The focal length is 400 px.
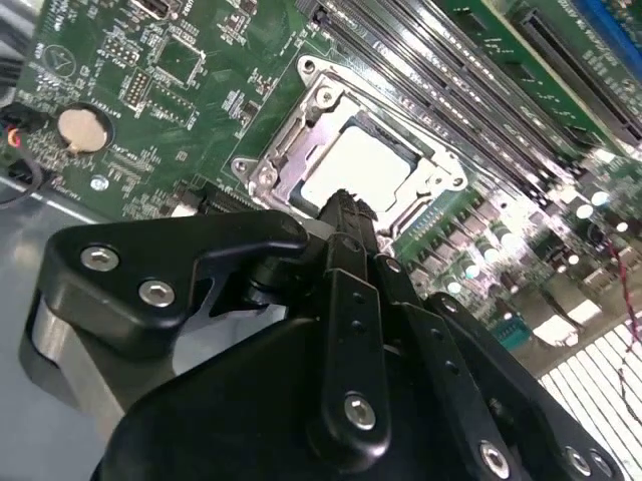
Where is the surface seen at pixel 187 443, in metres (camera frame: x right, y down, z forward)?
(-0.018, 0.028, 0.053)

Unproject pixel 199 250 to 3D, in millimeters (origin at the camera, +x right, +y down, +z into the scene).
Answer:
(-26, 2, 85)

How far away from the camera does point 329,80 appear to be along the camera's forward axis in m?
0.168

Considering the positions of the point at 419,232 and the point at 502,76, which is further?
the point at 419,232

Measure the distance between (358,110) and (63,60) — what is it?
0.409ft

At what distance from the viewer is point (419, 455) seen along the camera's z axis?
6.7cm

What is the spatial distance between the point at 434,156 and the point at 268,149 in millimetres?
80

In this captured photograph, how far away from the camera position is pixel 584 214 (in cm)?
20.9

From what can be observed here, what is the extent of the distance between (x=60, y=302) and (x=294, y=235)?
57mm

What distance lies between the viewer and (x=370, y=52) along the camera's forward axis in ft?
0.543

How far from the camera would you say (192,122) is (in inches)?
7.08

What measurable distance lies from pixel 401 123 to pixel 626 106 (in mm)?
102

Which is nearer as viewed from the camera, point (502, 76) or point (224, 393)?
point (224, 393)

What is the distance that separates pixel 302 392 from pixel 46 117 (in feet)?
0.580

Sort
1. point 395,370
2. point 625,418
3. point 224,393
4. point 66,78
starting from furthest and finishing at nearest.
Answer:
1. point 625,418
2. point 66,78
3. point 395,370
4. point 224,393

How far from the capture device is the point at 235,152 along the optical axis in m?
0.189

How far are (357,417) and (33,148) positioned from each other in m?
0.196

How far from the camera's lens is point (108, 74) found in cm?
16.7

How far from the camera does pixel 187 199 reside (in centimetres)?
18.1

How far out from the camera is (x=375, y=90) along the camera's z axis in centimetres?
17.4

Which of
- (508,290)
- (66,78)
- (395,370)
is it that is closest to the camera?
(395,370)

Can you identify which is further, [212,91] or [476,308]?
[476,308]

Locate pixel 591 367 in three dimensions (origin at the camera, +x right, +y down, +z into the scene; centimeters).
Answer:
(15.1, 7.1, 21.8)
